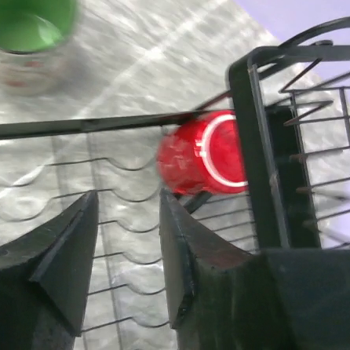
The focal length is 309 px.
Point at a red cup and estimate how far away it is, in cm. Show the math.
Position in the image: (203, 152)
Opposite edges: (192, 120), (205, 190)
Size in the image = sqrt((205 - 192)**2 + (190 - 120)**2) = 71 px
Physical size ~ 7.0 cm
Distance from the camera = focal length * physical size / size in the image = 309 * 7.0 / 71 = 30.5 cm
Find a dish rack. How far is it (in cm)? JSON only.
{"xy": [38, 126], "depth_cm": 28.8}
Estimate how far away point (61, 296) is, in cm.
8.3
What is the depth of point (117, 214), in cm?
34.4
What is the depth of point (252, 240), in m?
0.394
